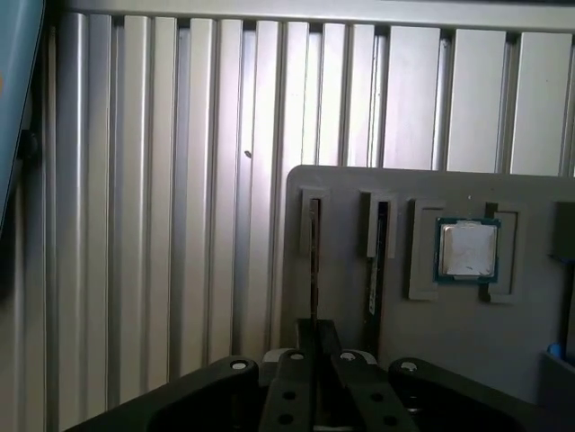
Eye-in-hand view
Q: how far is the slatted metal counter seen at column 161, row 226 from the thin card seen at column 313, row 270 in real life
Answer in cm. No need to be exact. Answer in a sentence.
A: distance from the thin card seen at column 313, row 270 to the slatted metal counter seen at column 161, row 226 is roughly 10 cm
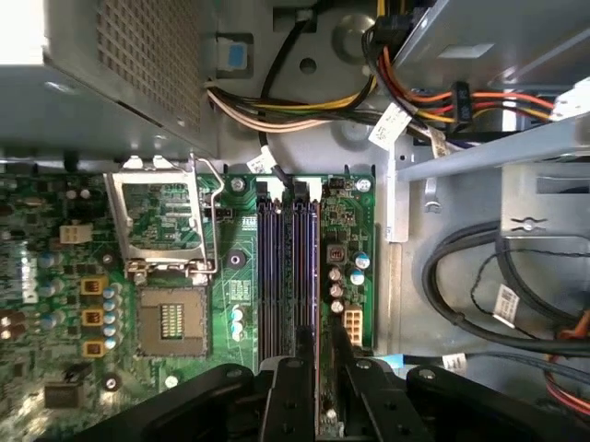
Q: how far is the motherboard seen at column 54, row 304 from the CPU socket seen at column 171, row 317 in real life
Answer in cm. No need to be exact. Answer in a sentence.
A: distance from the CPU socket seen at column 171, row 317 to the motherboard seen at column 54, row 304 is roughly 7 cm
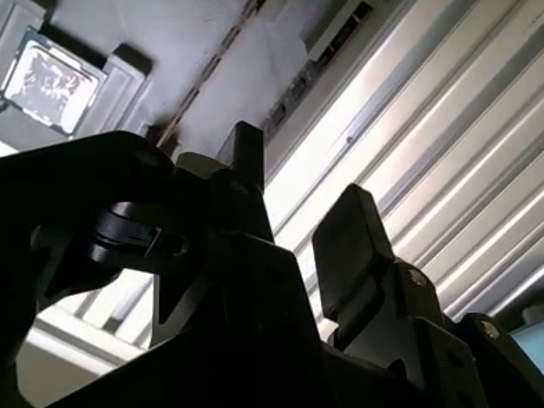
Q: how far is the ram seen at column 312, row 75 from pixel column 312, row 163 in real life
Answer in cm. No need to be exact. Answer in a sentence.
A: distance from pixel column 312, row 163 to the ram seen at column 312, row 75 is roughly 5 cm
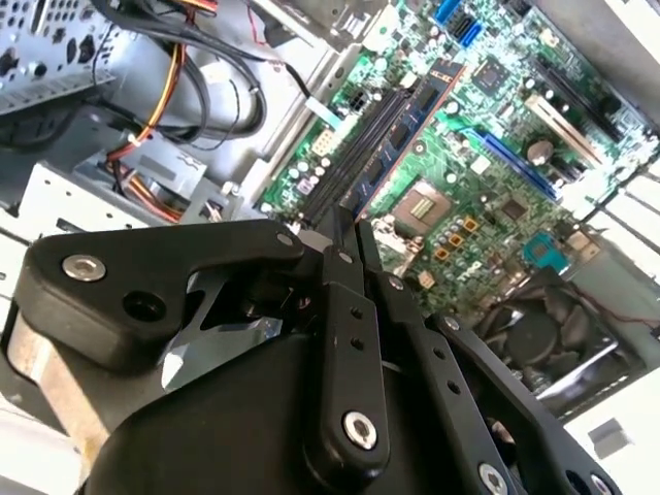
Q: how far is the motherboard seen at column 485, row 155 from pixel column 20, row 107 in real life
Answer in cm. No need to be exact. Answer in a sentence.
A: distance from pixel column 20, row 107 to the motherboard seen at column 485, row 155 is roughly 32 cm
